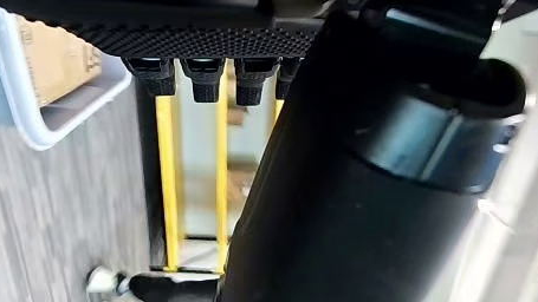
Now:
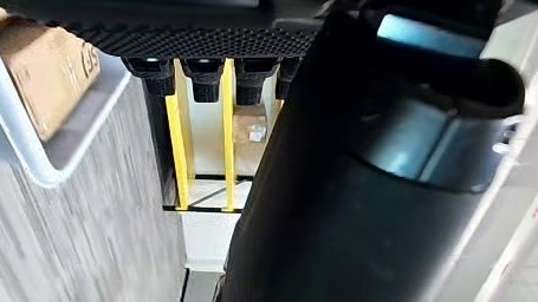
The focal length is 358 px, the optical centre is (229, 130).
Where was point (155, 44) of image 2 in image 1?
on the gripper
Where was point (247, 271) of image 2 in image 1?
on the gripper
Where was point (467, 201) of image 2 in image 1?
on the gripper
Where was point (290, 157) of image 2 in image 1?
on the gripper
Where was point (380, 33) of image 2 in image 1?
moved
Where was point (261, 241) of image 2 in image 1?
on the gripper
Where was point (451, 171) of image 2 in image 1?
on the gripper
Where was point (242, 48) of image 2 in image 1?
on the gripper
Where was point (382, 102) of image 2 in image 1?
on the gripper
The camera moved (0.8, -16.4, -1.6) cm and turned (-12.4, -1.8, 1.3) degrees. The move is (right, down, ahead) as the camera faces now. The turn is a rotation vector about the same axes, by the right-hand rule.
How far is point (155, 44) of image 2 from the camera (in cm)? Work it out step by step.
In image 1: it moves with the camera, so can't triangulate
Estimated depth ~ 9.2 cm
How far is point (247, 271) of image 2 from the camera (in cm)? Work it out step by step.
In image 1: it moves with the camera, so can't triangulate
Estimated depth ~ 9.1 cm
